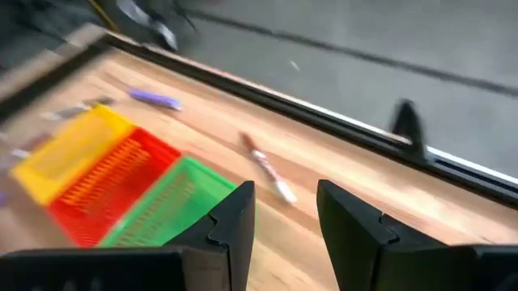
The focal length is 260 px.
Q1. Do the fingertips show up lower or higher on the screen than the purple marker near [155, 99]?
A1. lower

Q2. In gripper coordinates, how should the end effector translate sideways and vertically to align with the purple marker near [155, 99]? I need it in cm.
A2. left 21.1 centimeters; down 3.5 centimeters

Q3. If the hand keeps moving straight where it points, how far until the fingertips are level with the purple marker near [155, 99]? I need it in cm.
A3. 38.6 centimeters

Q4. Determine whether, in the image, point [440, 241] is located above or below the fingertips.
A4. below

